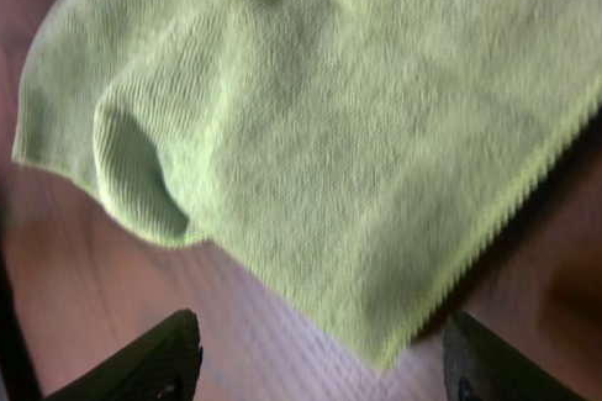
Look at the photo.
> Quick one: fingertip distance to the cloth at (323,120) in centimeters?
7.4
